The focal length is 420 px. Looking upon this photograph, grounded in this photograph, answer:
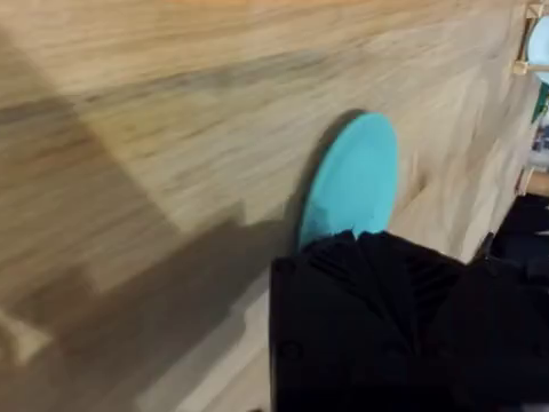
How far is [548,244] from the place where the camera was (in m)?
1.901

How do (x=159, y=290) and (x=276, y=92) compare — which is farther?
(x=276, y=92)

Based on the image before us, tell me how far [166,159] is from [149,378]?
0.078 meters

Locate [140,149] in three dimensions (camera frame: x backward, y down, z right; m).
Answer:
(-0.118, -0.016, -0.039)

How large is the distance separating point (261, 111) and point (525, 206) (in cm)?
203.1

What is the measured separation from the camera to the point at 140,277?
130 millimetres

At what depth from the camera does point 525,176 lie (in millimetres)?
1067

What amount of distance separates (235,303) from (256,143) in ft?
0.226

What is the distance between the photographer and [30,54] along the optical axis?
0.089 m

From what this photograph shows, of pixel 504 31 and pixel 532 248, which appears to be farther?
pixel 532 248

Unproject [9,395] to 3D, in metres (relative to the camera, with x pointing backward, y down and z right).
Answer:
(-0.103, 0.048, -0.068)

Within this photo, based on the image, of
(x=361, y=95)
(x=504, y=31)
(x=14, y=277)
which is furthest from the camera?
(x=504, y=31)

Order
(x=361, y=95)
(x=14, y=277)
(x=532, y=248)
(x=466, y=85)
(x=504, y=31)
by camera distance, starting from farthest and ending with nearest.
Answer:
(x=532, y=248)
(x=504, y=31)
(x=466, y=85)
(x=361, y=95)
(x=14, y=277)

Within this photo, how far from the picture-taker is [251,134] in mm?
158

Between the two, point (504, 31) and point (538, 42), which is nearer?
point (504, 31)

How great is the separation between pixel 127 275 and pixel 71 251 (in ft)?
0.070

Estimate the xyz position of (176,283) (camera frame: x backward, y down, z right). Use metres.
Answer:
(-0.145, 0.027, -0.034)

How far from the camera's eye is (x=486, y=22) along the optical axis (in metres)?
0.397

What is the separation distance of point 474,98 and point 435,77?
0.479ft

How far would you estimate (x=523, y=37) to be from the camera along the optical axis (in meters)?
0.571

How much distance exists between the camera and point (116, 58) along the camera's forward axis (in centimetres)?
10.6

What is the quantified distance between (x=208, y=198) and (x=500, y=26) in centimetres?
43.5

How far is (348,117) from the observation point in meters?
0.219
